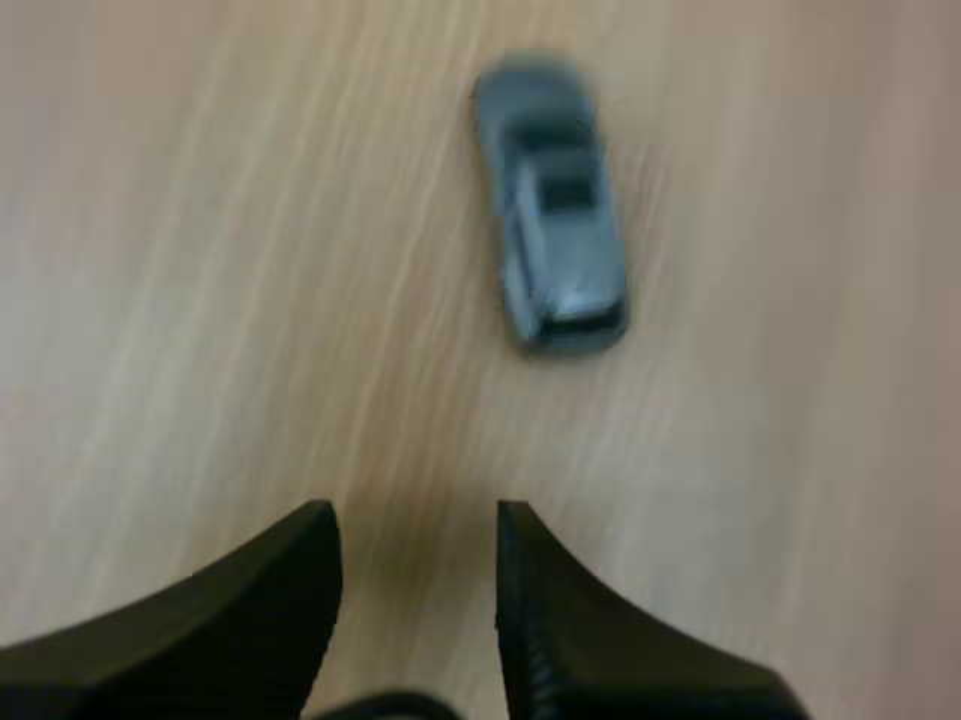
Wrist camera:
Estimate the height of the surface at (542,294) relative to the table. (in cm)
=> around 1.8 centimetres
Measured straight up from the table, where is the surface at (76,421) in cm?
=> around 0.0 centimetres
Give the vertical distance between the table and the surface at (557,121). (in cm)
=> around 1.7 centimetres
